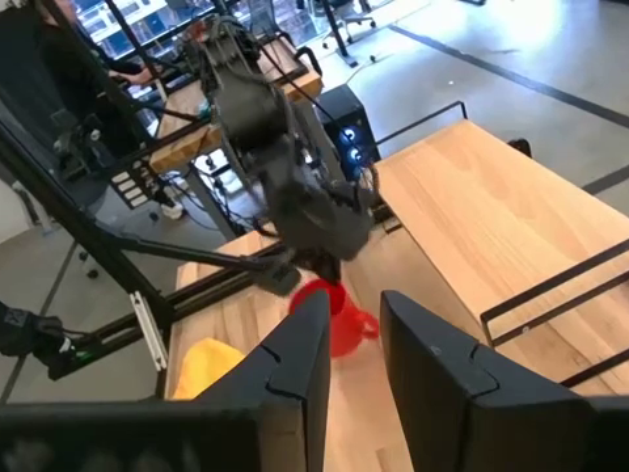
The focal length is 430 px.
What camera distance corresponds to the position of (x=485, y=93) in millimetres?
2867

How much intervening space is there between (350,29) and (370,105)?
5.794 ft

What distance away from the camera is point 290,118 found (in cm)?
44.5

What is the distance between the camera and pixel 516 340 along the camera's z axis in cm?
55.3

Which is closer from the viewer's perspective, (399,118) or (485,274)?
(485,274)

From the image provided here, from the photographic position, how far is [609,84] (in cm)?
238.2

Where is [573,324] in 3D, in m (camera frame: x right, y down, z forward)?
(0.333, 0.114, 0.538)

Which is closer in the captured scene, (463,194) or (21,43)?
(463,194)

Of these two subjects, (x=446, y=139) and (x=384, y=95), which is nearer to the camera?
(x=446, y=139)

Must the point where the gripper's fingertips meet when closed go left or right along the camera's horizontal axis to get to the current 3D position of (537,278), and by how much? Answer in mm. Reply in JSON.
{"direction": "right", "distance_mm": 218}

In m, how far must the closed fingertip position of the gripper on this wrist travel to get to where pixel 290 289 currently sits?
0.39

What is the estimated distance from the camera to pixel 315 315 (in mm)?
89

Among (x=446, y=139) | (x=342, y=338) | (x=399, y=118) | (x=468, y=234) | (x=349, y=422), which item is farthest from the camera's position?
(x=399, y=118)

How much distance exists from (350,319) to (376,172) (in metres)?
0.25

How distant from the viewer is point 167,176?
1955mm

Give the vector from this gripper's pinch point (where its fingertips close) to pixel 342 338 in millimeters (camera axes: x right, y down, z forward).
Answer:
(27, 129, 502)

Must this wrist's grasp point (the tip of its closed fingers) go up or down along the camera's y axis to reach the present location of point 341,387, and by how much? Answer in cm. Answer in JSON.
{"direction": "down", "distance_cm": 19.9}

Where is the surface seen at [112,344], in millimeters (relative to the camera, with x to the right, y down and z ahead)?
(-422, 226, 896)

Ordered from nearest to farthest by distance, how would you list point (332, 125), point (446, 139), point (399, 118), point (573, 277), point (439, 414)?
point (439, 414), point (573, 277), point (446, 139), point (332, 125), point (399, 118)

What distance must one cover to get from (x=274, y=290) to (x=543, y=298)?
0.28 m

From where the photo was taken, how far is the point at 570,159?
81.64 inches

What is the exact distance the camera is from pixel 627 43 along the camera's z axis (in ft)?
8.59

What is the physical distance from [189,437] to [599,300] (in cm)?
64.1

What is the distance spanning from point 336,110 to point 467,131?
1726 mm

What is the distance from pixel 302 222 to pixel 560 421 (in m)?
0.38

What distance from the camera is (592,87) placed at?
242.8 cm

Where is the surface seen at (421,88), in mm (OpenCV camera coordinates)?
(830, -1146, 3284)
